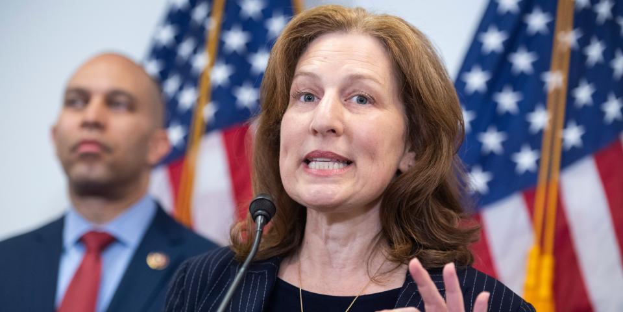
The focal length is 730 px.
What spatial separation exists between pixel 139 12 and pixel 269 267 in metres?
2.14

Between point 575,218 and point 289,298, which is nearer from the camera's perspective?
point 289,298

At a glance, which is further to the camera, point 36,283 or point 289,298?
point 36,283

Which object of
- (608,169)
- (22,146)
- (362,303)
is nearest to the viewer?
(362,303)

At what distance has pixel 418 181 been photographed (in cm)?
176

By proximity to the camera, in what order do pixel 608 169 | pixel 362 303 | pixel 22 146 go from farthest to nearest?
pixel 22 146
pixel 608 169
pixel 362 303

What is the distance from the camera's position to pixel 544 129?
2.61m

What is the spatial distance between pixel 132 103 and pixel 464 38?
4.53 feet

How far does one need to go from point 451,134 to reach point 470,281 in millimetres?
358

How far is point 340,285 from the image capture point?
174 centimetres

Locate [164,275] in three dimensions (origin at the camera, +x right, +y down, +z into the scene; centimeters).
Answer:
(-53, 43, 262)

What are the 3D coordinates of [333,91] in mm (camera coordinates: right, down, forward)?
(51, -151, 1719)

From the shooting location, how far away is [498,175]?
2719 millimetres

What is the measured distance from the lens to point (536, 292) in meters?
2.46

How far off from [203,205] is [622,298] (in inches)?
68.0

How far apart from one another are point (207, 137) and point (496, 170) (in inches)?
50.0

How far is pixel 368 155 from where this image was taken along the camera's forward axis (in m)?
1.69

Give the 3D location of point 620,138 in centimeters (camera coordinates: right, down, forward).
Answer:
(108, -6, 255)

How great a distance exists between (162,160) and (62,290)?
0.83 meters

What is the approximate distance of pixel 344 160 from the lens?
1682 millimetres

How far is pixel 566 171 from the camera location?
102 inches

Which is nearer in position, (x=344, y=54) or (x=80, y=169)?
(x=344, y=54)

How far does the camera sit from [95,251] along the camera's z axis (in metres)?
2.73
